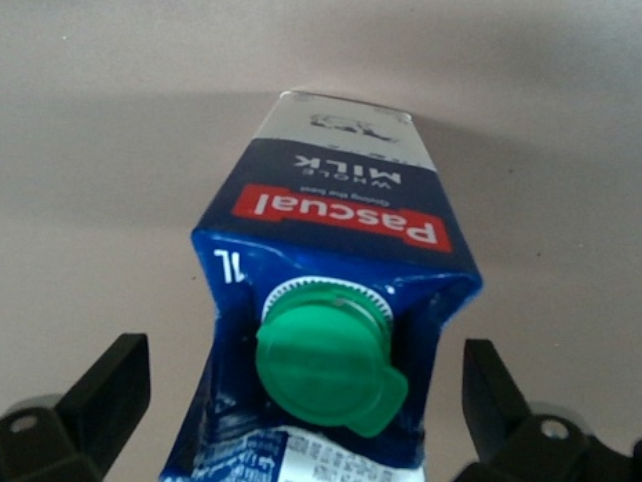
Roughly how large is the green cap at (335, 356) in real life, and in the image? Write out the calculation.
Physical size ≈ 3.4 cm
Endpoints: (258, 331), (406, 380)
Size in pixels = √((406 - 258)² + (380 - 331)²) = 156 px
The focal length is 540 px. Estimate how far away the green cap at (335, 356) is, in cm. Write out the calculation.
Depth = focal length · physical size / size in pixels = 540 · 3.4 / 156 = 11.8 cm
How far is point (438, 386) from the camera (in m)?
0.362
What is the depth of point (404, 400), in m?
0.126
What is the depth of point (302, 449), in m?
0.125
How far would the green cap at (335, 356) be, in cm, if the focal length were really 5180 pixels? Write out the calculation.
Depth = focal length · physical size / size in pixels = 5180 · 3.4 / 156 = 112.9 cm
